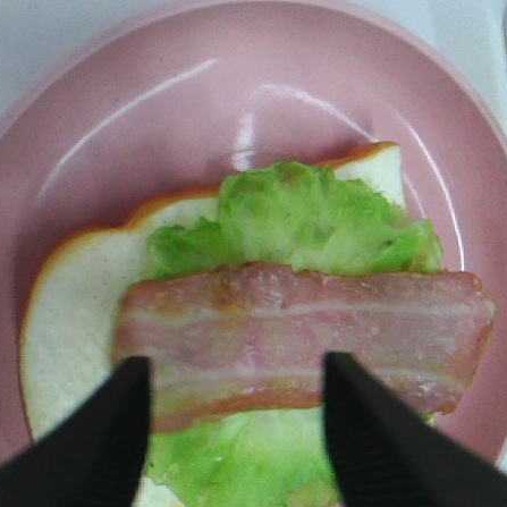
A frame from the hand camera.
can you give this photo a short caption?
an open sandwich in the making on a pink plate, seen from a gripper's camera.

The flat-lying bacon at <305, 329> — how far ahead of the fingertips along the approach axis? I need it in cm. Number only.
4.5

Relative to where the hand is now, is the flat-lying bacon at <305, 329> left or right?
right

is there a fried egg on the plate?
no, there's no fried egg on it.

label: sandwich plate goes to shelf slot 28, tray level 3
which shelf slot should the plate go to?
slot 28

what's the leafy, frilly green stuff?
it looks like lettuce.

